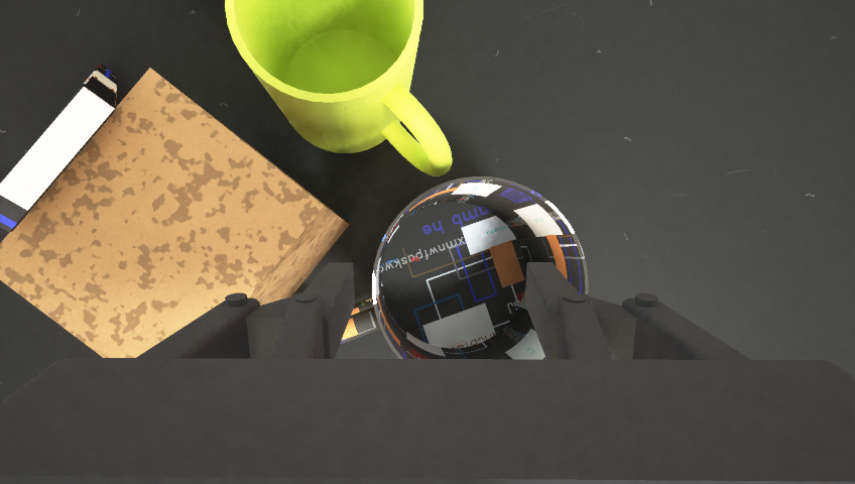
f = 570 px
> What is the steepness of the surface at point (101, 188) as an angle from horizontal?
0 degrees.
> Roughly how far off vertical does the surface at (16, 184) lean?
61 degrees.
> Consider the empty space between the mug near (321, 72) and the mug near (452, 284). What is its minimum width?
6 mm.
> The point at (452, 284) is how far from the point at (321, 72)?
133 mm.
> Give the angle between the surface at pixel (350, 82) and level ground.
0 degrees.
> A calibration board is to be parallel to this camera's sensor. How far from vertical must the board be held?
85 degrees.
